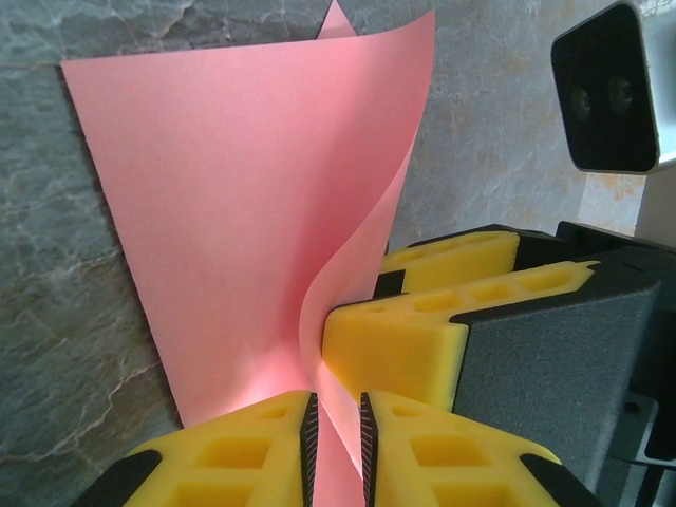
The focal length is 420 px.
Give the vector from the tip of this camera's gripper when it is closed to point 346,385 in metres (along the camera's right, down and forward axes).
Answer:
(0.002, -0.002, 0.010)

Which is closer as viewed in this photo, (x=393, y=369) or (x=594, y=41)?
(x=393, y=369)

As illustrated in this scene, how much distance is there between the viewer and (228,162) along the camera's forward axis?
87mm

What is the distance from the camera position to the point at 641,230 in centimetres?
13.3

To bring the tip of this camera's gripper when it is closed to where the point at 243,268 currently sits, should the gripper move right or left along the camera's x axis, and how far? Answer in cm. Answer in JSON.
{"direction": "left", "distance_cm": 2.2}

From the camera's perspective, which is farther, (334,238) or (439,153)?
(439,153)

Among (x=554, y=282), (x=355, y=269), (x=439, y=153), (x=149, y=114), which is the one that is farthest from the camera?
(x=439, y=153)

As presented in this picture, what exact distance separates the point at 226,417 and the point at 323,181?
0.200 ft

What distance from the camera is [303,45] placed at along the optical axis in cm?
9.7

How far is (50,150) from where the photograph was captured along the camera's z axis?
0.063m

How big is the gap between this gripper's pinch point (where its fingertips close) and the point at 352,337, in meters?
0.017

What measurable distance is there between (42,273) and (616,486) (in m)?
0.120

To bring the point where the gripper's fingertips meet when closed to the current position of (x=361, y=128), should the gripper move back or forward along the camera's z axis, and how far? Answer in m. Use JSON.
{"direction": "forward", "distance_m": 0.020}

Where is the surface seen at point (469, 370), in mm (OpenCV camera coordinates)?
(27, 23, 81)

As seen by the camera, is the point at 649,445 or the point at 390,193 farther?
the point at 390,193

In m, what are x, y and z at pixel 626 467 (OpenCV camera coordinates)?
(0.063, 0.046, 0.088)

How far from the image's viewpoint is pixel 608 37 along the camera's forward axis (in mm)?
106

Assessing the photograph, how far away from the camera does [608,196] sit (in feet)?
1.859

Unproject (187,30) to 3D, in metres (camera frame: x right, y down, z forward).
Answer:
(-0.027, -0.041, 0.076)

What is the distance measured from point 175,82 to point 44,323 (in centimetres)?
4.7

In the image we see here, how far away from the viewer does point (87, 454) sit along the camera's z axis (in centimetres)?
7.8

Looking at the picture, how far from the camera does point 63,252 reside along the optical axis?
6.7 cm

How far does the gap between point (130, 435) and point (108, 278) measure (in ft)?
0.113

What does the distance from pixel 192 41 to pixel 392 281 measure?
0.085 m

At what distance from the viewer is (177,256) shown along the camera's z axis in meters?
0.083

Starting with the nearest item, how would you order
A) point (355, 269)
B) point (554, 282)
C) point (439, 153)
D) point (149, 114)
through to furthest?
1. point (149, 114)
2. point (554, 282)
3. point (355, 269)
4. point (439, 153)

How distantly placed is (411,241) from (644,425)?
0.316ft
